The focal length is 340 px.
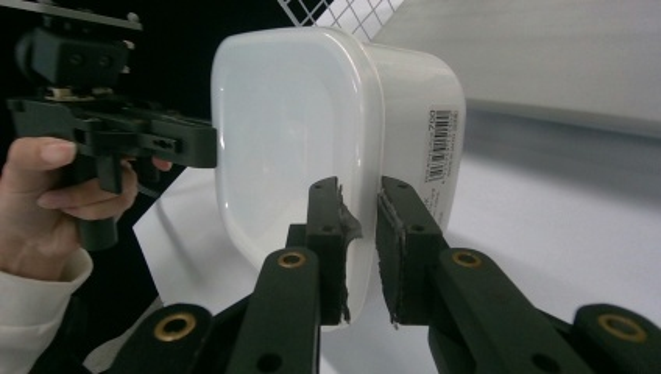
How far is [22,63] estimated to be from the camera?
19.9 centimetres

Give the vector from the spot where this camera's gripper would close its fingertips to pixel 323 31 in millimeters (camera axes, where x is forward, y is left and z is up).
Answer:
(3, 11, 59)

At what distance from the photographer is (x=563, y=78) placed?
0.739 feet

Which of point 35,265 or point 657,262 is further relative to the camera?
point 35,265

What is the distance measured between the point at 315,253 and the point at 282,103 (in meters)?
0.098

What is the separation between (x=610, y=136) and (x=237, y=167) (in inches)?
8.80

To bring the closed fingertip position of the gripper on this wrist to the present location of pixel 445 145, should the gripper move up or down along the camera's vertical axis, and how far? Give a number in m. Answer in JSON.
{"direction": "up", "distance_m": 0.024}

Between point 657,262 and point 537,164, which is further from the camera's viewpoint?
point 537,164

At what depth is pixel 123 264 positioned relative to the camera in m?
1.145

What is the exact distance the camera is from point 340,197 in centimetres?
10.3

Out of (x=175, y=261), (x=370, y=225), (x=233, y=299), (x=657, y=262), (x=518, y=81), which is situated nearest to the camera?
(x=370, y=225)

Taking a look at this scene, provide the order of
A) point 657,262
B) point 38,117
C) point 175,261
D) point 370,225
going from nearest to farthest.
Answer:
point 370,225 → point 657,262 → point 38,117 → point 175,261

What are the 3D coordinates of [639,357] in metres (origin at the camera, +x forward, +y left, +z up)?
(0.048, -0.044, -0.024)

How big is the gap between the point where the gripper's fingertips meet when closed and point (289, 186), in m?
0.059

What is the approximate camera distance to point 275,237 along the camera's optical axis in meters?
0.181

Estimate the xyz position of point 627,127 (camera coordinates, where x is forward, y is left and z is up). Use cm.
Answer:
(19.2, -17.0, 3.4)

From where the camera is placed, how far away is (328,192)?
0.313 feet

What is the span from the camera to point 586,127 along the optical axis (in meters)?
0.212

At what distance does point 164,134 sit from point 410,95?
0.143 meters

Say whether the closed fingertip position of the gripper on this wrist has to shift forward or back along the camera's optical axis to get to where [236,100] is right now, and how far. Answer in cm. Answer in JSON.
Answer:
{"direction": "forward", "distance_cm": 7.5}

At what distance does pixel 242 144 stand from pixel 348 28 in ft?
1.159

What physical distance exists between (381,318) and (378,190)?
5.46 inches

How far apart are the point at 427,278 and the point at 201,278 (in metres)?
0.316

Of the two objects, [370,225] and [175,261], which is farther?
[175,261]

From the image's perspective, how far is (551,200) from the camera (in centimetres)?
20.2

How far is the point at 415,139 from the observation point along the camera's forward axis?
0.436 feet

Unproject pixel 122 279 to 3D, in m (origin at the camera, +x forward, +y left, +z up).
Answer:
(1.173, 0.723, -0.325)
